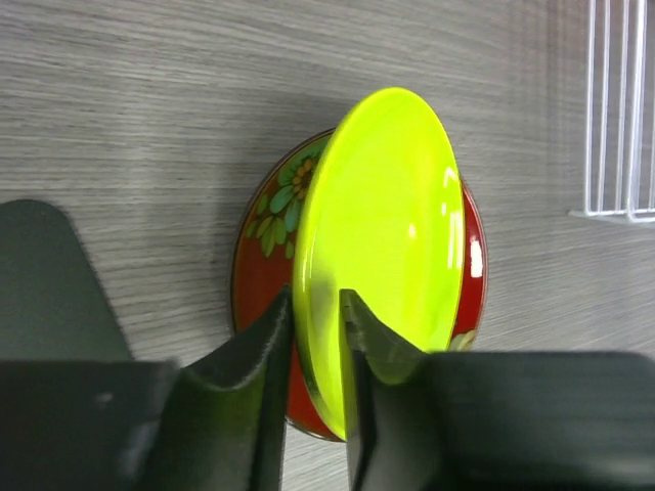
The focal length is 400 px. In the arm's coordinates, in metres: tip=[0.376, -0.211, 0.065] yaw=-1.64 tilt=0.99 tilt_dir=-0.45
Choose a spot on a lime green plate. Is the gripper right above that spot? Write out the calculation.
Lime green plate: at (381, 229)
Spot straight below the gripper: (319, 296)
Gap right in the image ≈ 0.037 m
Gap up in the image ≈ 0.027 m
Image right, in the arm's axes = (cos(yaw), sin(yaw)) = (cos(-1.64), sin(-1.64)) = (-0.069, -0.998)
Image up, in the arm's axes = (-sin(yaw), cos(yaw)) = (0.998, -0.069)
Move = gap right · image right + gap up · image up = 0.037 · (-0.069, -0.998) + 0.027 · (0.998, -0.069) = (0.024, -0.039) m
Target = tip + move = (0.376, -0.211) + (0.024, -0.039) = (0.400, -0.250) m
Length of the move = √(0.024² + (-0.039)²) = 0.046 m
Lined up (within 0.02 m)? 0.046 ≥ 0.02, so no
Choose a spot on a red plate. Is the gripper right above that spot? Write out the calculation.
Red plate: at (262, 266)
Spot straight below the gripper: (319, 296)
Gap right in the image ≈ -0.014 m
Gap up in the image ≈ 0.011 m
Image right, in the arm's axes = (cos(yaw), sin(yaw)) = (cos(-1.64), sin(-1.64)) = (-0.069, -0.998)
Image up, in the arm's axes = (-sin(yaw), cos(yaw)) = (0.998, -0.069)
Move = gap right · image right + gap up · image up = -0.014 · (-0.069, -0.998) + 0.011 · (0.998, -0.069) = (0.012, 0.013) m
Target = tip + move = (0.376, -0.211) + (0.012, 0.013) = (0.388, -0.198) m
Length of the move = √(0.012² + 0.013²) = 0.018 m
Lined up (within 0.02 m)? 0.018 < 0.02, so yes
